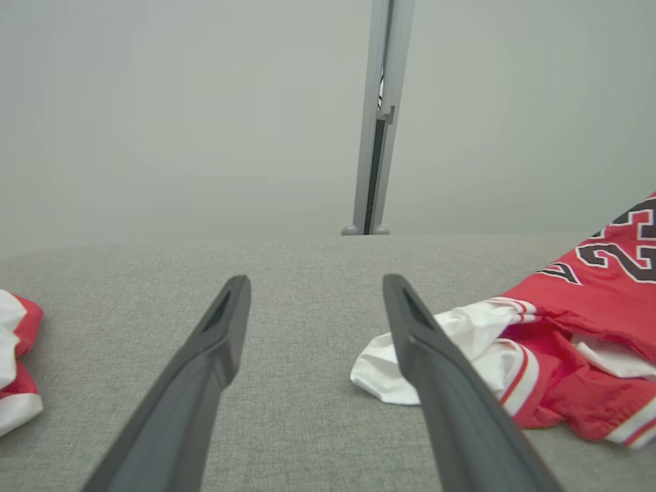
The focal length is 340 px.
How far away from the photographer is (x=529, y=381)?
0.652 ft

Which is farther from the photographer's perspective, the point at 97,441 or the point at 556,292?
the point at 556,292

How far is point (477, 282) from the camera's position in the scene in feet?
1.136

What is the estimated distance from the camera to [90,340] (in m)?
0.252

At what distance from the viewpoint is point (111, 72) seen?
0.599m

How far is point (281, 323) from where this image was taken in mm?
275

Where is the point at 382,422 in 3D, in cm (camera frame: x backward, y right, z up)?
(-20.0, 3.4, -10.9)

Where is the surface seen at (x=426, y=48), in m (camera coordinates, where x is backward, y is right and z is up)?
(-0.641, 0.186, 0.373)

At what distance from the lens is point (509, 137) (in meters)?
0.735

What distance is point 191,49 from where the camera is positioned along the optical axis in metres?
0.602

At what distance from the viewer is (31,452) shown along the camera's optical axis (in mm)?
174

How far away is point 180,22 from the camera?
0.581m

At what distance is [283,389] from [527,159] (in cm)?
78.5

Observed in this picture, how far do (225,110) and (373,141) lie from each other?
30.7cm

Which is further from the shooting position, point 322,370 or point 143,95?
point 143,95

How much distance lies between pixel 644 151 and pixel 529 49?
1.355 ft

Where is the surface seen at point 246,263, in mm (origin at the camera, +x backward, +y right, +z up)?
(-374, -91, -20)

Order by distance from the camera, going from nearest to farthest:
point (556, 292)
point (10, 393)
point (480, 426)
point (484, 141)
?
point (480, 426) → point (10, 393) → point (556, 292) → point (484, 141)

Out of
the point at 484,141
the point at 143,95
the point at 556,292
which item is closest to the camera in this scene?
the point at 556,292

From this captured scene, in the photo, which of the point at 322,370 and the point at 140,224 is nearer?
the point at 322,370

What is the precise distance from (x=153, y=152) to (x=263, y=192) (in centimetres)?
23.1

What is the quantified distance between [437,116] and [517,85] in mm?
172

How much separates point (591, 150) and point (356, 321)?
81.4 centimetres
